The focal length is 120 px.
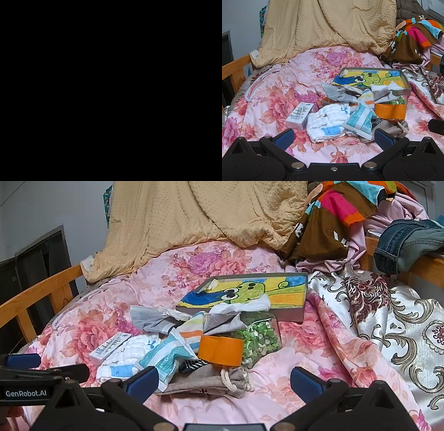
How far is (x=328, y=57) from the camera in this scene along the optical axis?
2.643 ft

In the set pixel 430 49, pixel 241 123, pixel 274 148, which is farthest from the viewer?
pixel 430 49

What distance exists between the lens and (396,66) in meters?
0.699

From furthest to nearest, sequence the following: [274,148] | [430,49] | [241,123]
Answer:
[430,49] > [241,123] > [274,148]

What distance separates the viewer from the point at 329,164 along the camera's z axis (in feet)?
0.194

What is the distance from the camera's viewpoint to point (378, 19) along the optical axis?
0.823m

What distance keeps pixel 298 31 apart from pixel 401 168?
3.325ft

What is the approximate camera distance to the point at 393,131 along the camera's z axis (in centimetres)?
27.9

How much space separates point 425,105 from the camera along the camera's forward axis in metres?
0.405

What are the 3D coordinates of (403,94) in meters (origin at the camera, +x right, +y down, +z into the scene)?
(0.252, 0.010, 0.393)

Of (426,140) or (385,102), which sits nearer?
(426,140)

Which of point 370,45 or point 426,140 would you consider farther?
point 370,45

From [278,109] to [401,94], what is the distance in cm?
41.8

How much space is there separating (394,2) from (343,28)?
0.482 metres

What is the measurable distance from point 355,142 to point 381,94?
18.5 cm

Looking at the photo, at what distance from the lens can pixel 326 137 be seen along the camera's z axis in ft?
0.913

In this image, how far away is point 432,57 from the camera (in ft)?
1.802

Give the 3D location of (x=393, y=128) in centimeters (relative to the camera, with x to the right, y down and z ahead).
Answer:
(15.8, 9.7, 28.4)

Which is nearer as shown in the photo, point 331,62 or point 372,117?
point 372,117

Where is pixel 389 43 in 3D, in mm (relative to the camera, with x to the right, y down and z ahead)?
(393, -334, 762)

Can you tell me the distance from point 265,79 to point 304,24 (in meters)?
0.619

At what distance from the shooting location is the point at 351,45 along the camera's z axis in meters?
0.838

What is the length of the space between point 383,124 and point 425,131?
156 mm
